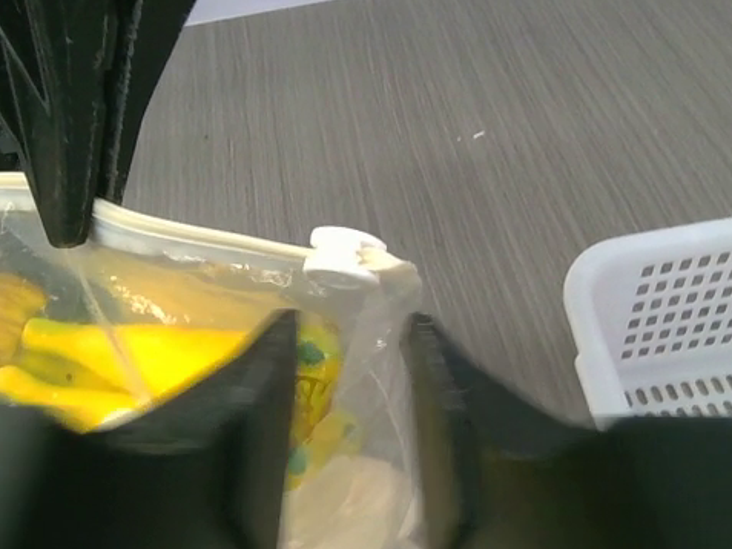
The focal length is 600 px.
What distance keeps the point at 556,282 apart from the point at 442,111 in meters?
0.20

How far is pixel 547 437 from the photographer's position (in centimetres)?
7.3

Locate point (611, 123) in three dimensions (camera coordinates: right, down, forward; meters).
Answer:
(0.209, -0.129, 0.505)

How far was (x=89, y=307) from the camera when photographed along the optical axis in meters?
0.17

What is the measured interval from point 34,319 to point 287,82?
0.45 meters

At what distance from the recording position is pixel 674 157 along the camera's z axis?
0.48 m

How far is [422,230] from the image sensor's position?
0.46 m

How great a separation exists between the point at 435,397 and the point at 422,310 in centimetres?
33.0

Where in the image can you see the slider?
(347, 255)

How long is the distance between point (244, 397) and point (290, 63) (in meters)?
0.55

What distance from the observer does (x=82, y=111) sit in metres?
0.13

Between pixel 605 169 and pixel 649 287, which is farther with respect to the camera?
pixel 605 169

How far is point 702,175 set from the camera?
466 mm

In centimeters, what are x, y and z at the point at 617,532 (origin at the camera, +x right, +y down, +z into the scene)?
(1.4, 1.4, 3.2)

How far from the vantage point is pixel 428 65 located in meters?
0.57

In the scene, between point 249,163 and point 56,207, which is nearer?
point 56,207

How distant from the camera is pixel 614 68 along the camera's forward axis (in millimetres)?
542

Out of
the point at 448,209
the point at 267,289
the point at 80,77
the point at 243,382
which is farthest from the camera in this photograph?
the point at 448,209
